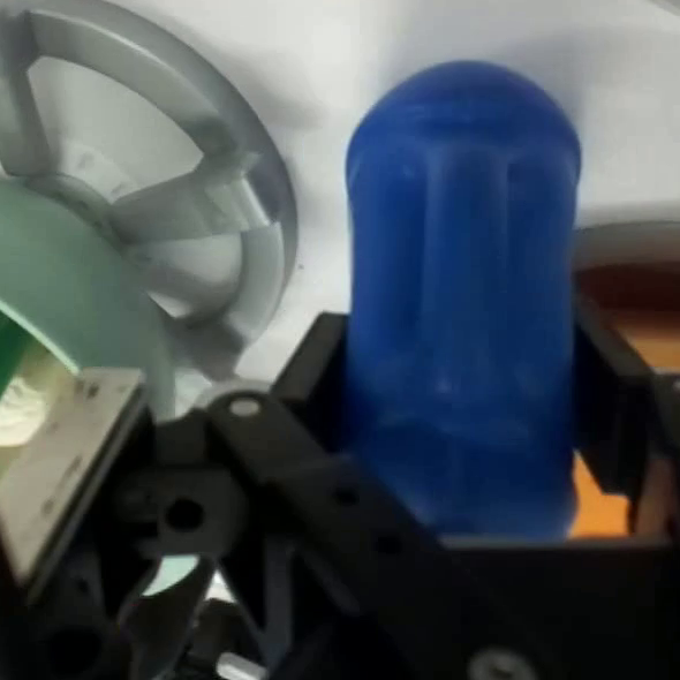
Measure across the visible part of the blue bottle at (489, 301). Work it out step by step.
Real span ≈ 3.6 cm
Edges: (351, 298), (572, 303)
Apparent span = √((572 - 351)² + (303 - 298)²) = 221 px
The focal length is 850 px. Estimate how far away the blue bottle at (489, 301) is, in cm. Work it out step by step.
Depth = focal length · real span / apparent span = 850 · 3.6 / 221 = 13.8 cm
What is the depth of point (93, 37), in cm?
20.8
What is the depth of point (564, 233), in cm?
14.3
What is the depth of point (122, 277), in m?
0.217
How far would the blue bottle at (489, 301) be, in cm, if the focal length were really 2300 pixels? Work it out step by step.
Depth = focal length · real span / apparent span = 2300 · 3.6 / 221 = 37.5 cm
